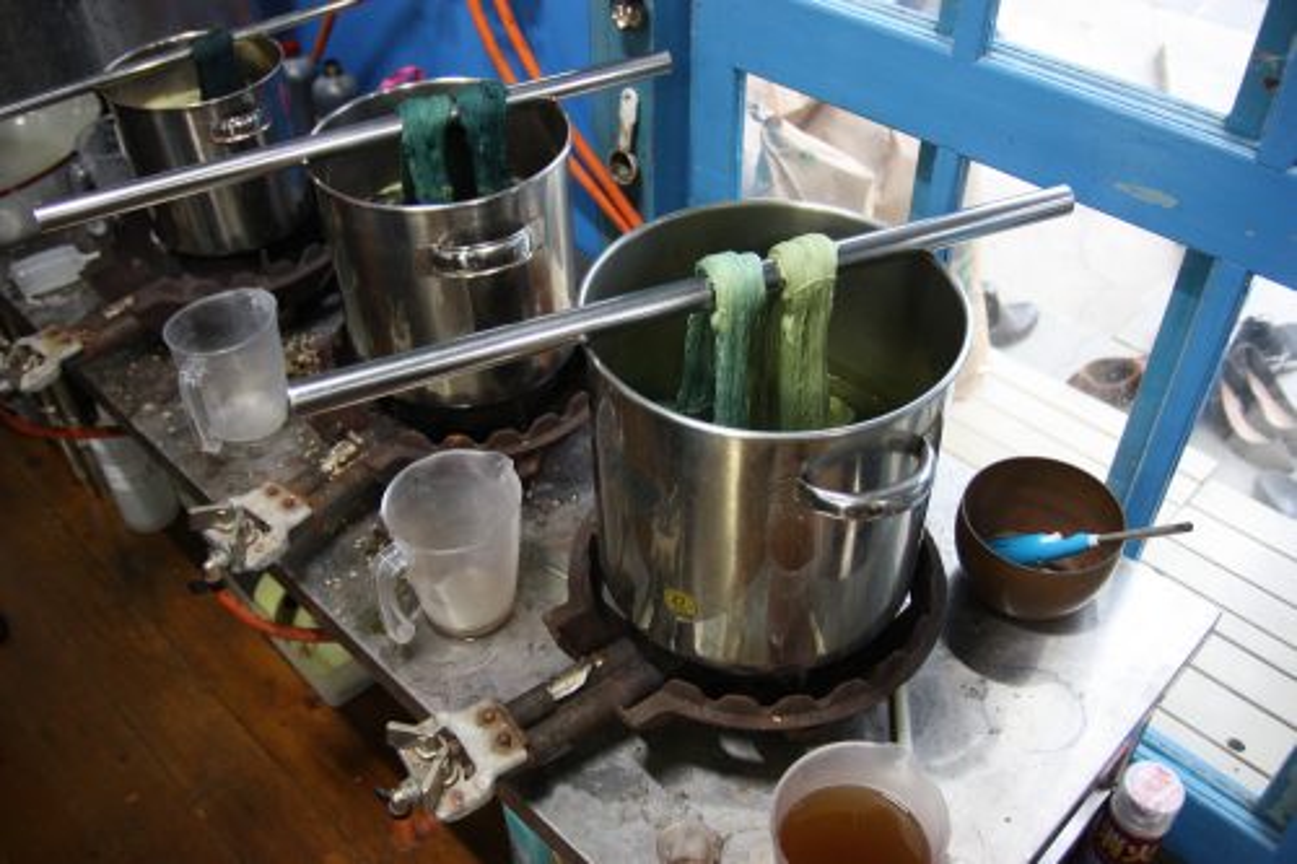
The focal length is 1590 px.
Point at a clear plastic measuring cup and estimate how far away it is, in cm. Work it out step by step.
Pixel: (452, 543)
Edge pixels: (437, 626), (468, 450)
Apparent size = √((468 - 437)² + (626 - 450)²) = 179 px
Real size ≈ 14.3 cm
Depth = focal length × real size / apparent size = 1590 × 14.3 / 179 = 127.0 cm
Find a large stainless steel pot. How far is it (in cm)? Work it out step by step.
Pixel: (769, 494)
Edge pixels: (727, 665), (821, 208)
Apparent size = √((821 - 727)² + (665 - 208)²) = 467 px
Real size ≈ 32.2 cm
Depth = focal length × real size / apparent size = 1590 × 32.2 / 467 = 109.6 cm
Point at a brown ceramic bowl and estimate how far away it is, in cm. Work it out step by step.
Pixel: (1036, 512)
Edge pixels: (1002, 463), (1070, 611)
Apparent size = √((1070 - 1002)² + (611 - 463)²) = 163 px
Real size ≈ 13.4 cm
Depth = focal length × real size / apparent size = 1590 × 13.4 / 163 = 130.7 cm
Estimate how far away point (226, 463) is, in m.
1.419
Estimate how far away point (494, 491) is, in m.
1.299
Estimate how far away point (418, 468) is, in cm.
130.4
